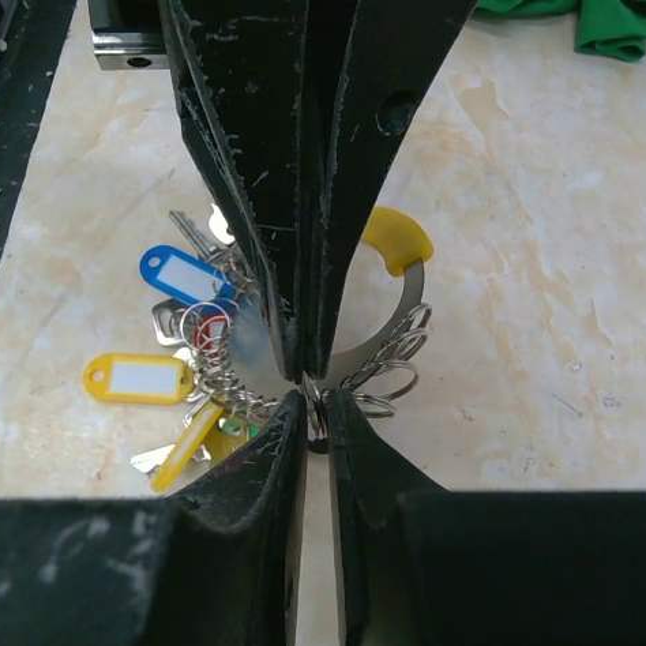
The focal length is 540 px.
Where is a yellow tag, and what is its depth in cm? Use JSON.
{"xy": [113, 378], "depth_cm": 24.1}
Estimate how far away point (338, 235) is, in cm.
11.7
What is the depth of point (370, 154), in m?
0.104
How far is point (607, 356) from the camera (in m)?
0.285
